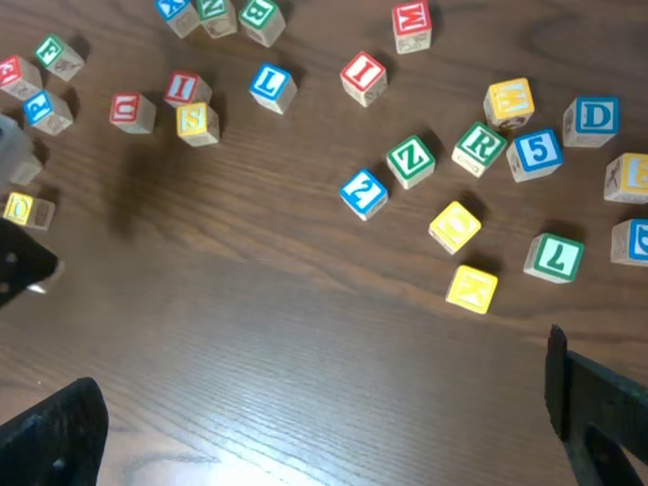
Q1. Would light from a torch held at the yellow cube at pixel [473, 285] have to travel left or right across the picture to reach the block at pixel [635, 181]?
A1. right

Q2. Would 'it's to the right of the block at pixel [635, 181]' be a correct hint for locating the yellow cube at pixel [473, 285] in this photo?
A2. no

